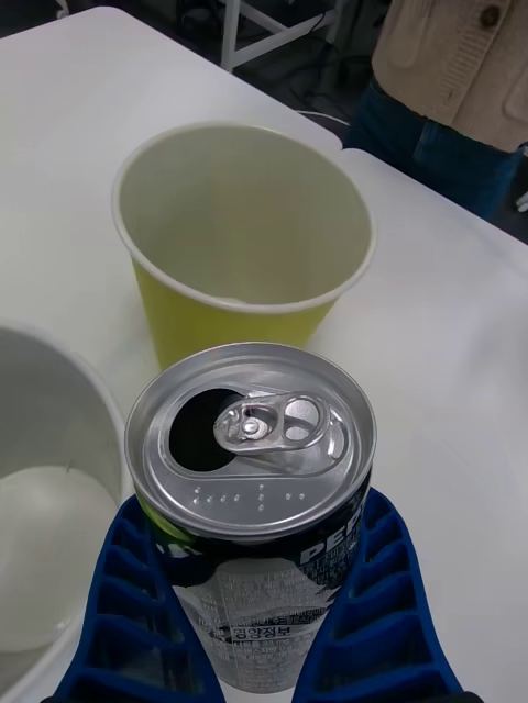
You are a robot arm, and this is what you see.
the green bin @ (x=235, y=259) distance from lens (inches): 20.1
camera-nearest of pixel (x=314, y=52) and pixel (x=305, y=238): pixel (x=305, y=238)
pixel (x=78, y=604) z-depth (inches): 14.2
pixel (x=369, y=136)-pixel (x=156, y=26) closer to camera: pixel (x=369, y=136)
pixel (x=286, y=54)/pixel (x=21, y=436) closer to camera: pixel (x=21, y=436)
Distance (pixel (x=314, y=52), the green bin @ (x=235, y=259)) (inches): 102.4
